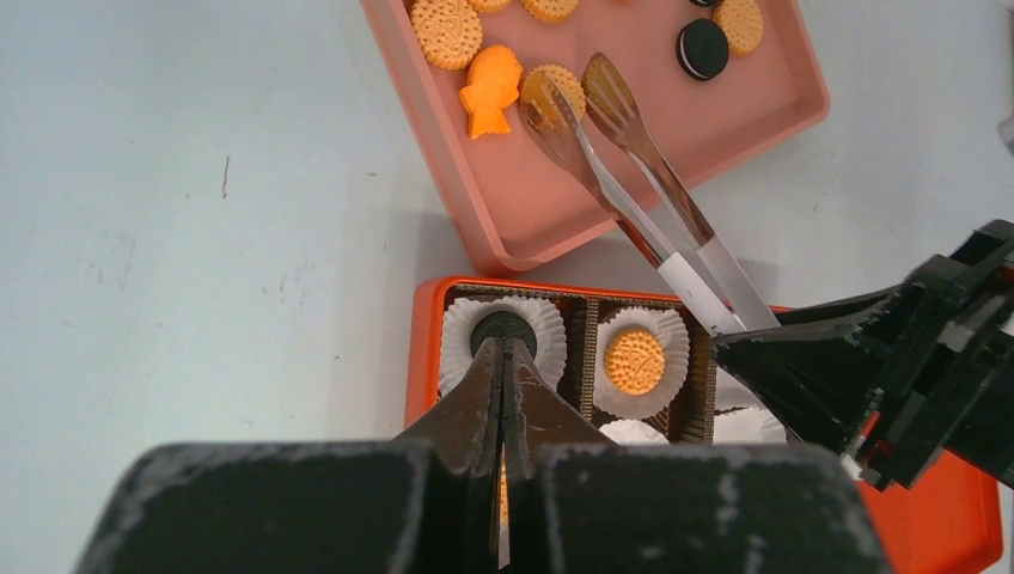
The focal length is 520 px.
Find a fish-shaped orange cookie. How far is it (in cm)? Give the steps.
Location: (487, 95)
Endpoints: (479, 135), (500, 45)
Apparent size = √((500 - 479)² + (135 - 45)²) = 92 px
Real size ≈ 5.9 cm
Distance from the camera = focal length · real size / apparent size = 520 · 5.9 / 92 = 33.3 cm
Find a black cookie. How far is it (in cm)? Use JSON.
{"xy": [702, 42], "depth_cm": 40.1}
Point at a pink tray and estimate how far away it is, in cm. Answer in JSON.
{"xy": [526, 214], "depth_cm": 35.8}
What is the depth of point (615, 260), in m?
0.397
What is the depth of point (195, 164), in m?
0.290
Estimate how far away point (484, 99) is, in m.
0.328
